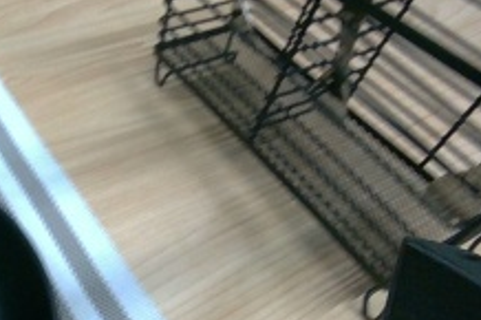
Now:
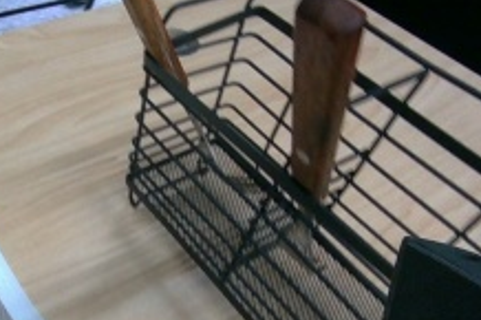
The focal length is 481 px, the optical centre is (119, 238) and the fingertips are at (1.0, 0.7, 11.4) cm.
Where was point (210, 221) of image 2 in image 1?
[241, 93]
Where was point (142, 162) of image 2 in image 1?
[172, 36]
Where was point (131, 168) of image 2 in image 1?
[160, 42]
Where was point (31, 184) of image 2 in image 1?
[56, 61]
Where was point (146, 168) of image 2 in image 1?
[177, 42]
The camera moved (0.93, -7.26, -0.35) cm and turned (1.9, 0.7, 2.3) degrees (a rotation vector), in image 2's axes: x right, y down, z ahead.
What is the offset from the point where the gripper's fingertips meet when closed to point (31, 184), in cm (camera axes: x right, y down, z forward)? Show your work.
Same point in image 1: (56, 61)
Lens distortion: small
Corrected for the turn = (56, 61) rotated by (-1.9, -0.7, -2.3) degrees = (44, 81)
Disparity in y = 81 - 184 = -103 px
Pixels from centre = 81 - 238 = -157 px
Depth = (focal length · move down - pixels from centre · move ahead) / disparity = (481 · (-7.26) - (-157) · (-0.35)) / (-103) = (-3492.06 - 54.95) / (-103) = -3547.01 / (-103) = 34.4 cm
Right of the camera = (x - centre x) · depth / focal length = (31 - 119) · 34.4 / 481 = -6.3 cm
Down from the camera = (y - centre y) · depth / focal length = (184 - 238) · 34.4 / 481 = -3.9 cm
From the fingertips = (right, down, depth) - fingertips = (-6.3, -3.9, 34.4) - (1.0, 0.7, 11.4) = (-7.3, -4.6, 23.0) cm
Between the fingers? no
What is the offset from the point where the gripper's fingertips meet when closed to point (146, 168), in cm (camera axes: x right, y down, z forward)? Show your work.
Same point in image 1: (177, 42)
Lens distortion: small
Corrected for the turn = (177, 42) rotated by (-1.9, -0.7, -2.3) degrees = (163, 59)
Disparity in y = 59 - 168 = -109 px
Pixels from centre = 59 - 238 = -179 px
Depth = (focal length · move down - pixels from centre · move ahead) / disparity = (481 · (-7.26) - (-179) · (-0.35)) / (-109) = (-3492.06 - 62.65) / (-109) = -3554.71 / (-109) = 32.6 cm
Right of the camera = (x - centre x) · depth / focal length = (146 - 119) · 32.6 / 481 = 1.8 cm
Down from the camera = (y - centre y) · depth / focal length = (168 - 238) · 32.6 / 481 = -4.7 cm
From the fingertips = (right, down, depth) - fingertips = (1.8, -4.7, 32.6) - (1.0, 0.7, 11.4) = (0.8, -5.4, 21.2) cm
Between the fingers? no
